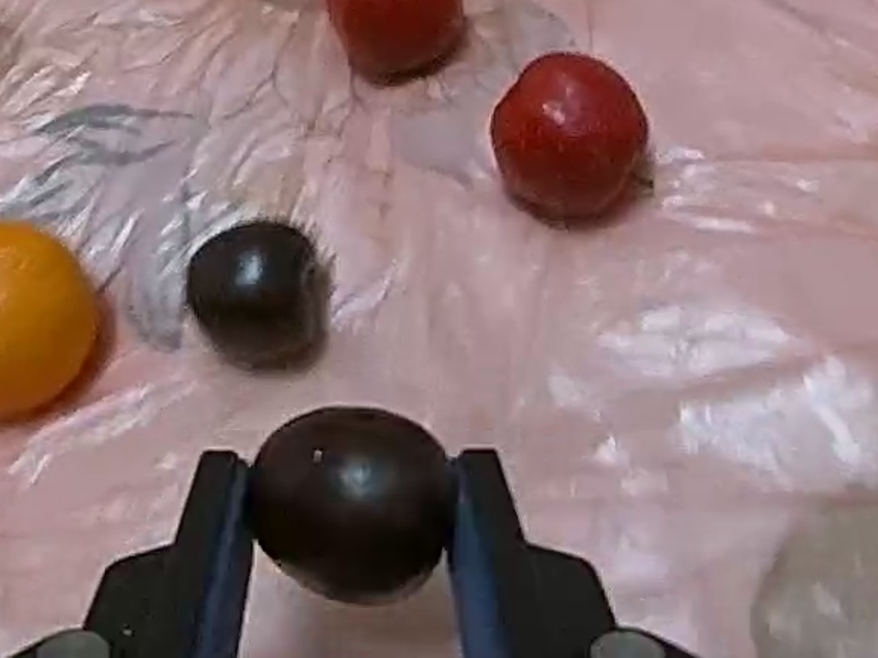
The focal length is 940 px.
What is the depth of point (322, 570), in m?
0.11
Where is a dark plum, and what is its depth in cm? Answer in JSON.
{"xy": [351, 505], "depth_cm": 10.9}
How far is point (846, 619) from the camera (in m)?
0.13
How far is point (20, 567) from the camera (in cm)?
16.5
